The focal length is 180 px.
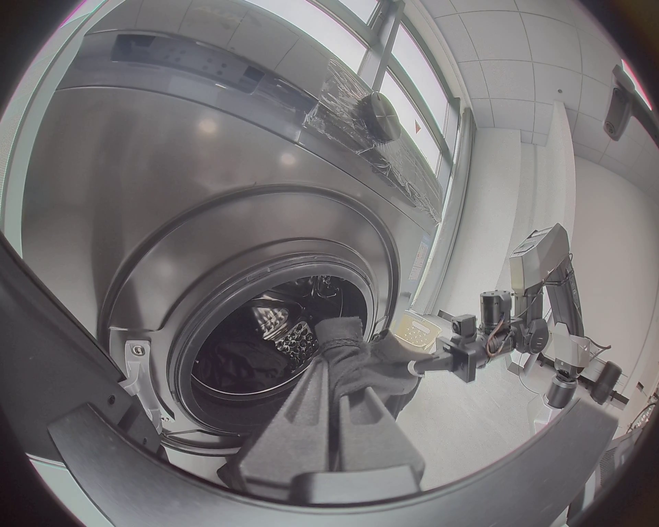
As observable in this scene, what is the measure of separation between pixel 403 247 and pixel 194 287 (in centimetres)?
30.0

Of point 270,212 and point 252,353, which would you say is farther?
point 252,353

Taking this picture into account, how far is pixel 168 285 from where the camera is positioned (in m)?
0.106

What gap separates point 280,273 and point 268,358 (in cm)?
27.7

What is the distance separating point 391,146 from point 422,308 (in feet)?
7.321

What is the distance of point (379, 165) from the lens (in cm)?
18.5

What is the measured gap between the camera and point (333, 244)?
201mm

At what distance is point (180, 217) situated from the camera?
0.317 feet

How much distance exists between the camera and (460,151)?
1.666m

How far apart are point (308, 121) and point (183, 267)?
151mm

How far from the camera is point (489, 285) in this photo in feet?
5.372

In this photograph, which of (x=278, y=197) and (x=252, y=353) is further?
(x=252, y=353)

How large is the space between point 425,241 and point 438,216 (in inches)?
2.54

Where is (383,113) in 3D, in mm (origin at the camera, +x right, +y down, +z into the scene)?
(61, -167, 158)

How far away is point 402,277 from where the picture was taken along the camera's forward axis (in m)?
0.334

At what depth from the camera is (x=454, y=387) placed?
2.697 ft

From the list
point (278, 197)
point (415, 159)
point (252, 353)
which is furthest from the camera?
point (252, 353)

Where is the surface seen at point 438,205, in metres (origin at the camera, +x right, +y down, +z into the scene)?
(0.241, -0.129, 0.343)

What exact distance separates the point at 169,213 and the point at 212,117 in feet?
0.229

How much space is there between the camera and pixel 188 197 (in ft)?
0.312

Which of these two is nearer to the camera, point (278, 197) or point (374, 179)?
point (278, 197)

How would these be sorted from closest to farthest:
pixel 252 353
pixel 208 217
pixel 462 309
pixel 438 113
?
pixel 208 217 < pixel 252 353 < pixel 438 113 < pixel 462 309

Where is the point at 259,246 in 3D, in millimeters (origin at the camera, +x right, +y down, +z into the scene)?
(-59, -14, 147)
